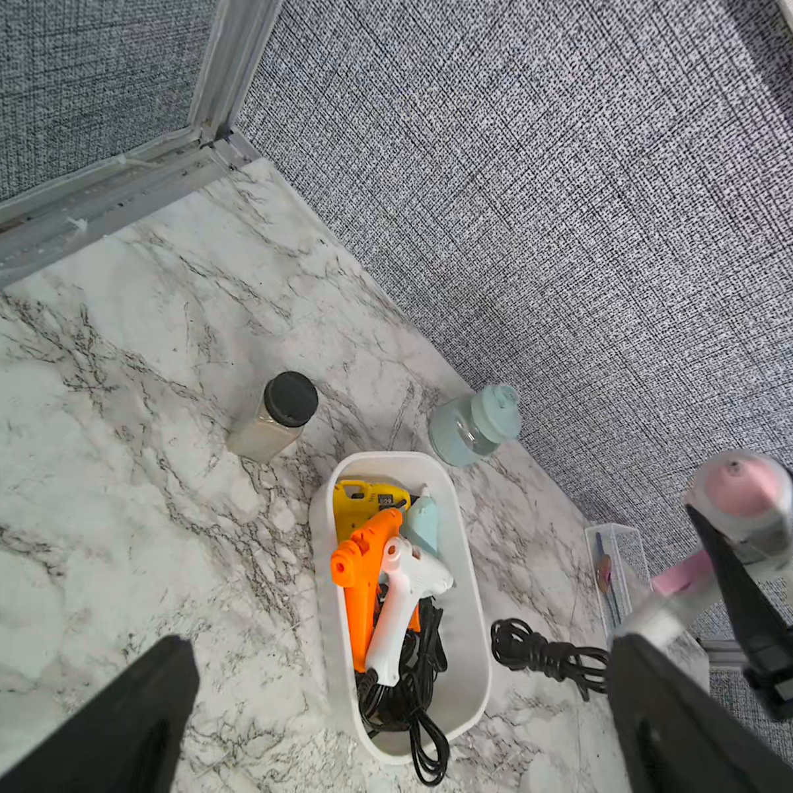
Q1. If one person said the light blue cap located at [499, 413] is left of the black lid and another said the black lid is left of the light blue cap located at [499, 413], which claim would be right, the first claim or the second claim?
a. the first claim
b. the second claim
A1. b. the second claim

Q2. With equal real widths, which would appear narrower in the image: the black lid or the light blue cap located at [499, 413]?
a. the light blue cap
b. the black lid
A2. a. the light blue cap

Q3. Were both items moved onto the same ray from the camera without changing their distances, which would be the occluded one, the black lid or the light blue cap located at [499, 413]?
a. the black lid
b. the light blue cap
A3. b. the light blue cap

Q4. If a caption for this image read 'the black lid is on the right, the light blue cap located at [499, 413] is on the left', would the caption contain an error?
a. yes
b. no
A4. a. yes

